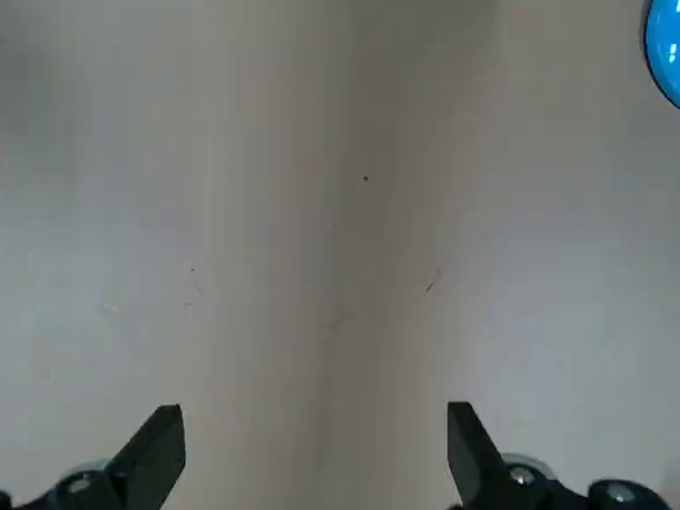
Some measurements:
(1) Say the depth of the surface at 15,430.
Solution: Roughly 36.8 cm.
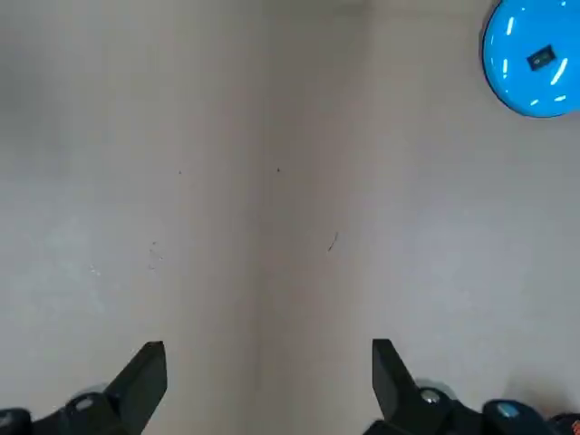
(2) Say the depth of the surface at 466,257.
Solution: Roughly 38.7 cm.
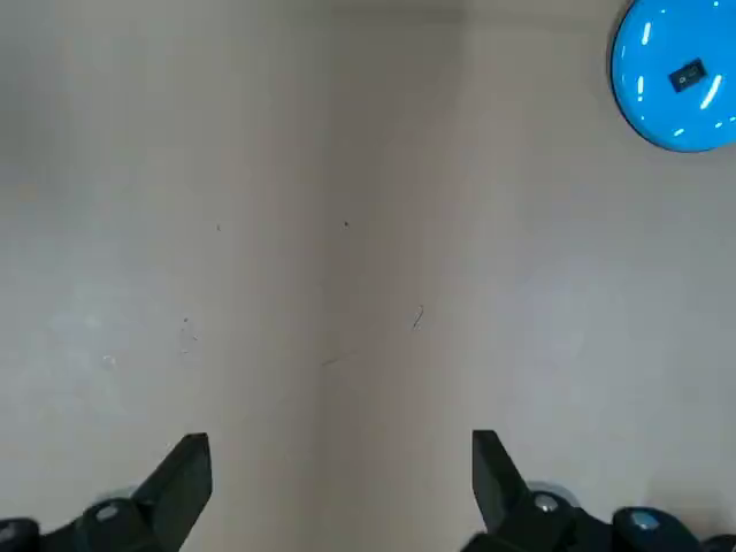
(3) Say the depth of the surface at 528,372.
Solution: Roughly 38.0 cm.
